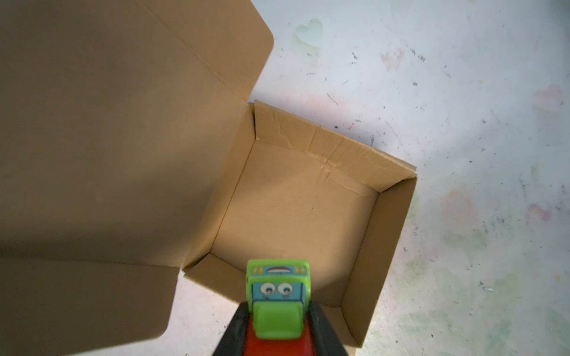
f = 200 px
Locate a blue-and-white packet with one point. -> Not in the image.
Find the small green toy car. Give the pixel, then the depth in centimeters. -> (278, 289), 8.5 centimeters
